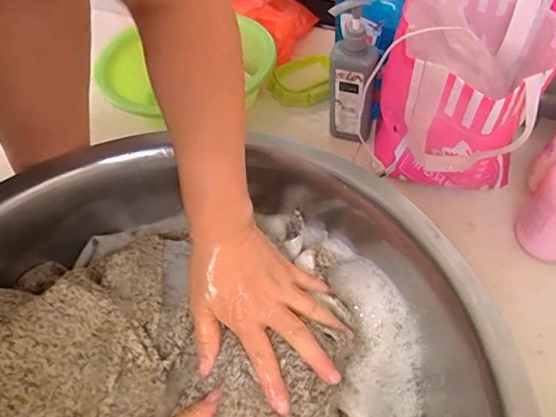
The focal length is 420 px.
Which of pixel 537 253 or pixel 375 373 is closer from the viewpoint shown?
pixel 375 373

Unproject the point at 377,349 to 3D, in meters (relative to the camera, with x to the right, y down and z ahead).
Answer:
(0.097, 0.134, 0.405)

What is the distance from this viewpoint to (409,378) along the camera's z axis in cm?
40.5

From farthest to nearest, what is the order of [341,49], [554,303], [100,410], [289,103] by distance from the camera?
1. [289,103]
2. [341,49]
3. [554,303]
4. [100,410]

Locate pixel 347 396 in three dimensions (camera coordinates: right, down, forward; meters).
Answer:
(0.062, 0.162, 0.374)

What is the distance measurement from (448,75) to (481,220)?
9.62 inches

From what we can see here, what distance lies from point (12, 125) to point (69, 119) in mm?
49

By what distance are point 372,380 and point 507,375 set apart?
12.2cm

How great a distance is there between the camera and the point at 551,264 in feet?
1.674

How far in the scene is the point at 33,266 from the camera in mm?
494

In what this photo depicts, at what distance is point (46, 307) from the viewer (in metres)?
0.402

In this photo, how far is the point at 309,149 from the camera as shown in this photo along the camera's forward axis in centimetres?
45.0

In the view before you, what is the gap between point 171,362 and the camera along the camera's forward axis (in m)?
0.420

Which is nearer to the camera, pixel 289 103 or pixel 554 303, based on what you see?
pixel 554 303

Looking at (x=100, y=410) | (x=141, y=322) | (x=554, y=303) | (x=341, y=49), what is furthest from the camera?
(x=341, y=49)

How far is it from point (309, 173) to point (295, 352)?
18.8 centimetres

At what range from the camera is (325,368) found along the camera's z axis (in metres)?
0.384

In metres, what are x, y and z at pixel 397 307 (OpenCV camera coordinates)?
(0.123, 0.100, 0.426)

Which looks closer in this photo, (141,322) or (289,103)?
(141,322)

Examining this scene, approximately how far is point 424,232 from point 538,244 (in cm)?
19.4

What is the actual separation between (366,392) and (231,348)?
12.5 cm

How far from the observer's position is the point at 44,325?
400 millimetres

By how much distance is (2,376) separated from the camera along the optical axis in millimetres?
380
